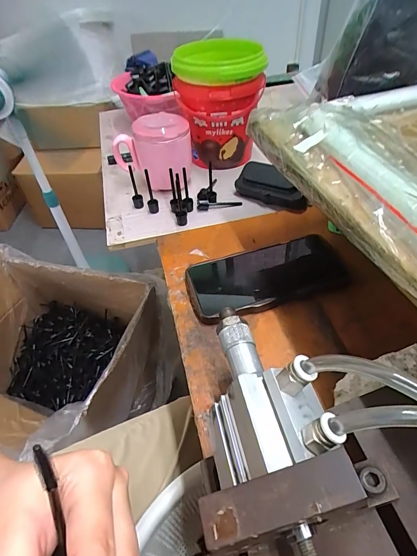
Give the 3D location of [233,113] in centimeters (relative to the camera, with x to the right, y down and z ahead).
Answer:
(3.6, -23.3, 46.4)

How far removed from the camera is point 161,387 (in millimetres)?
706

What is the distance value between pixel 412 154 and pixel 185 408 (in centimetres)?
40.0

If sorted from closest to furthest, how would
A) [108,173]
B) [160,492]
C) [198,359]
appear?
[198,359], [160,492], [108,173]

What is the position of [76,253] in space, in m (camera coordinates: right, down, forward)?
(-0.524, -0.096, 1.307)

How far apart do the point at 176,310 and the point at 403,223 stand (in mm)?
223

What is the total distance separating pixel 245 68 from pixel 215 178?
6.01 inches

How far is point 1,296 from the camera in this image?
2.887ft

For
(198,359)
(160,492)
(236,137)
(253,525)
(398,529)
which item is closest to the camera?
(253,525)

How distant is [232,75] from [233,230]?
20.3 cm

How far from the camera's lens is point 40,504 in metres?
0.148

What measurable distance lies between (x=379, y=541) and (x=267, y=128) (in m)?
0.303

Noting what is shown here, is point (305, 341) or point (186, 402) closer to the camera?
point (305, 341)

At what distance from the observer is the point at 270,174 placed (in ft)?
1.430

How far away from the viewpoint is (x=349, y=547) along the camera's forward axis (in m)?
0.174

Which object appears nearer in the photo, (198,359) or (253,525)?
(253,525)

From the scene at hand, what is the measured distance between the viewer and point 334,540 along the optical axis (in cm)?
17.8

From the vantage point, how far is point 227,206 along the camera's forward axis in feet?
1.522

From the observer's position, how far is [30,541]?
0.136m

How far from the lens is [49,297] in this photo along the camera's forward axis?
0.971m

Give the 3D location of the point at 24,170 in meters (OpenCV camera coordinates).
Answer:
(-0.805, -0.469, 1.442)

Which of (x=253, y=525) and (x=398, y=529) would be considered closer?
(x=253, y=525)
